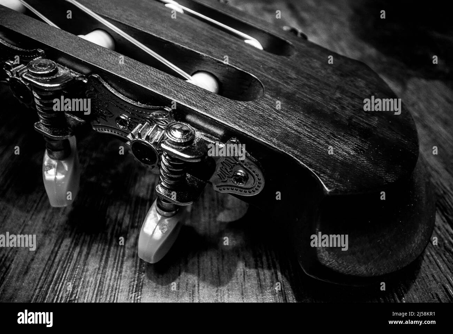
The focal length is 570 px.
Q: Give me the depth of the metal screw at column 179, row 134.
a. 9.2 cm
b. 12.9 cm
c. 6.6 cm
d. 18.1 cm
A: b.
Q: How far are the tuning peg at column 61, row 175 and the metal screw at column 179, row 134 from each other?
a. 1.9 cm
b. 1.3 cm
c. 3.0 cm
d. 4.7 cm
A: d.
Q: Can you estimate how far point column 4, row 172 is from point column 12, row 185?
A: 0.6 cm
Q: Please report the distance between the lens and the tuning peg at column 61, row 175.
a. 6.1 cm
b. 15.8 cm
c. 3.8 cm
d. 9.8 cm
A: b.
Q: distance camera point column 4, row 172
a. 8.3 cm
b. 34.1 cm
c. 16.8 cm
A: c.
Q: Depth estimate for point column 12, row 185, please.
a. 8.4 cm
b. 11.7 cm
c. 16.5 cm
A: c.
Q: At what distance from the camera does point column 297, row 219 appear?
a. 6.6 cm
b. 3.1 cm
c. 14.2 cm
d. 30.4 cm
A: c.
